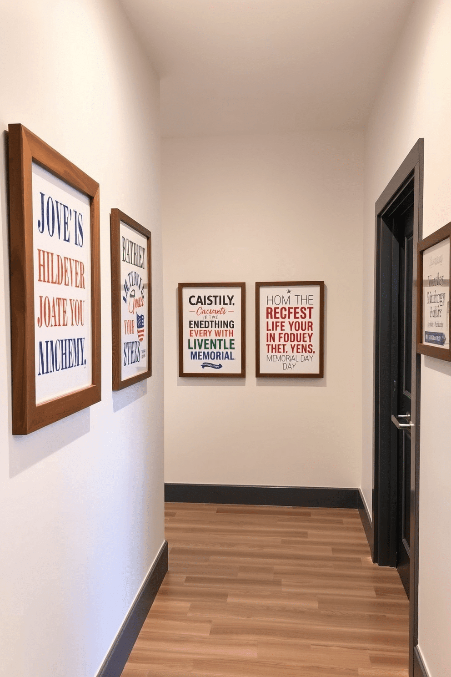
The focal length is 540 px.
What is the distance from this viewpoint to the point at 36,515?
1.39 metres

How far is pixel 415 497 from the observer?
203 cm

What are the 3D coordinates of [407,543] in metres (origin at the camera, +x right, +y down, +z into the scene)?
(0.94, 1.06, 2.77)

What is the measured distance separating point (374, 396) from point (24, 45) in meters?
2.50

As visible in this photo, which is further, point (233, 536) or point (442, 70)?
point (233, 536)

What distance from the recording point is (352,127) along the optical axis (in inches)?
147

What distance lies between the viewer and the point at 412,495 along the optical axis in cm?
208

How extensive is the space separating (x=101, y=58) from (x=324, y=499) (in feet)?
10.3

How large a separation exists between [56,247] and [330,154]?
9.14 ft

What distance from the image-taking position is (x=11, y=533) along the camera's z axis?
4.17 feet

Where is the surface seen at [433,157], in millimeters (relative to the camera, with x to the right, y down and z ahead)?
(707, -615, 1822)

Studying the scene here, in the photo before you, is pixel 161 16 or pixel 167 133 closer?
pixel 161 16

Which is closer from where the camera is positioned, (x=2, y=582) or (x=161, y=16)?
(x=2, y=582)

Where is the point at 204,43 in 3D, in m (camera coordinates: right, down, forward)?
(-0.10, -1.38, 2.51)

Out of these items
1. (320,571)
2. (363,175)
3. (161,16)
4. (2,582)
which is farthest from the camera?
(363,175)

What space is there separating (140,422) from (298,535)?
1.53 m

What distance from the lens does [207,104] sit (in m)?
3.25

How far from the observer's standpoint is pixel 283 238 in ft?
12.6

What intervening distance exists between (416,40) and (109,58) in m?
1.20

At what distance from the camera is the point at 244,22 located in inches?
91.4

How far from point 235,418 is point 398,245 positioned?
1.72 metres

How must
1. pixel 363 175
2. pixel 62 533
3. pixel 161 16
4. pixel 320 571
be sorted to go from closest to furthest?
pixel 62 533 < pixel 161 16 < pixel 320 571 < pixel 363 175

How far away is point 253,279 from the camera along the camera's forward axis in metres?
3.87
